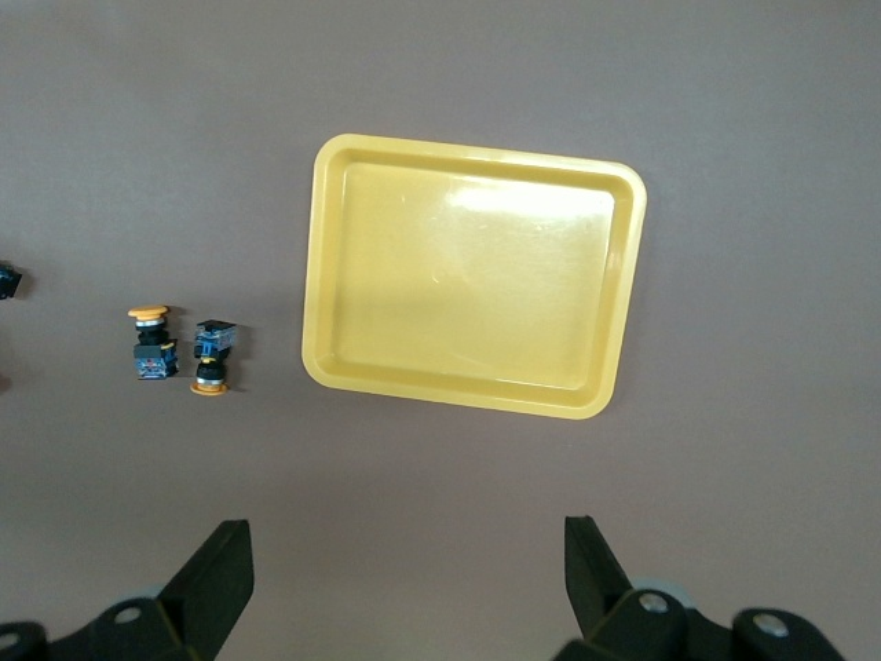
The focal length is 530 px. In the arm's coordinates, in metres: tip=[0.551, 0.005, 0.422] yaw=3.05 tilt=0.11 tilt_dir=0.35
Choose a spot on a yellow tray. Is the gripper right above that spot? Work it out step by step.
Yellow tray: at (470, 278)
Spot straight below the gripper: (469, 323)
Error right in the image ≈ 0.001 m
Error up in the image ≈ 0.048 m
Image right, in the arm's axes = (cos(yaw), sin(yaw)) = (cos(3.05), sin(3.05)) = (-0.996, 0.091)
Image up, in the arm's axes = (-sin(yaw), cos(yaw)) = (-0.091, -0.996)
Move = error right × image right + error up × image up = 0.001 × (-0.996, 0.091) + 0.048 × (-0.091, -0.996) = (-0.005, -0.048) m
New position = tip + move = (0.551, 0.005) + (-0.005, -0.048) = (0.546, -0.043) m
Distance to move = √((-0.005)² + (-0.048)²) = 0.048 m
Lined up (within 0.02 m)? 0.048 ≥ 0.02, so no
